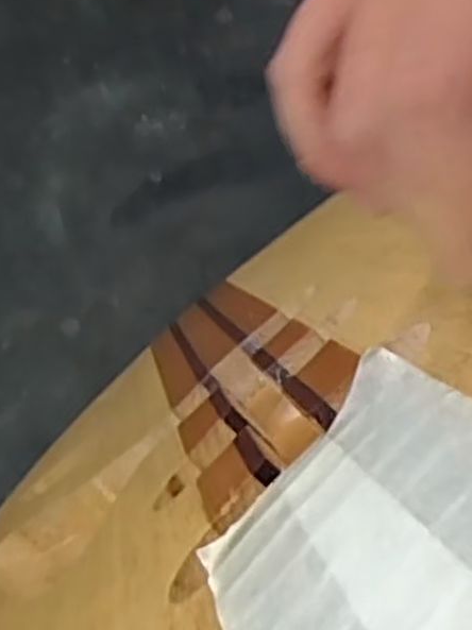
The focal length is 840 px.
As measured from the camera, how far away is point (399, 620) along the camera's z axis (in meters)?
0.115

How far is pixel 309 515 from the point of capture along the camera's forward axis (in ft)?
0.519

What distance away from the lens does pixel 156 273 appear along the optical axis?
1.722 feet

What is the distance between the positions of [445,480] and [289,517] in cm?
4.1

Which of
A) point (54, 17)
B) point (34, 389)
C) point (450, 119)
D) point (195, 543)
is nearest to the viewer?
point (450, 119)

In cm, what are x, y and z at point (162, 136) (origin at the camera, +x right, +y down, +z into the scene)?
(-4.9, -12.0, 55.4)

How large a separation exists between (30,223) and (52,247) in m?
0.022

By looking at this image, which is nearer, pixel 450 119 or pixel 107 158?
pixel 450 119

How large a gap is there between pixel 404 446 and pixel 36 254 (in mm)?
417

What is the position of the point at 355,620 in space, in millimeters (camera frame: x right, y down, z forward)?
(17, 43, 124)

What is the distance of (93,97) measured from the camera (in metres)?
0.566

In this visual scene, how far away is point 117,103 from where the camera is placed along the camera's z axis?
1.848 feet

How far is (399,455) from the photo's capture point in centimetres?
14.9

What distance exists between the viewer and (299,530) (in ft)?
0.515

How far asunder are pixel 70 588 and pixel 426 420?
0.154 m

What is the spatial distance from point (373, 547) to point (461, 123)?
0.219 ft

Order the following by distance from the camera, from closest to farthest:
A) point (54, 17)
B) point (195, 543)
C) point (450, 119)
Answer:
point (450, 119) < point (195, 543) < point (54, 17)

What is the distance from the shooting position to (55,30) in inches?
22.83

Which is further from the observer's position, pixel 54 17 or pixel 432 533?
pixel 54 17

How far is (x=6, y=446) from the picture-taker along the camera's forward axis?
0.500 m

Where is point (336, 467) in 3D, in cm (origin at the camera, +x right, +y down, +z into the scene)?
(1.9, 2.9, 16.3)

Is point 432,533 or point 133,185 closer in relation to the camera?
point 432,533

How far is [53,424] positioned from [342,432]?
1.164ft
